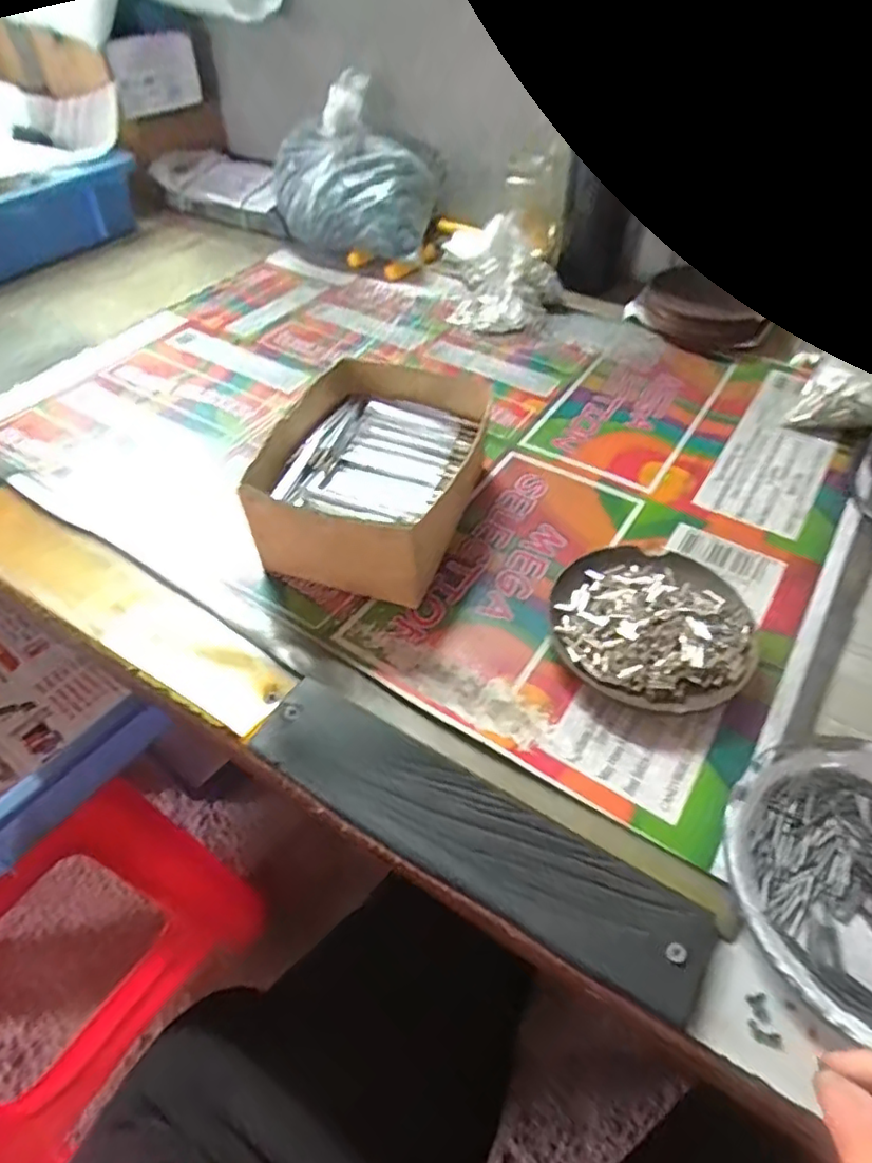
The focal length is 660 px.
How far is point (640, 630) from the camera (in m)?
0.369
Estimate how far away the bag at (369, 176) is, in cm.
68.7
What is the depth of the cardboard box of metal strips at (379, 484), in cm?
43.3
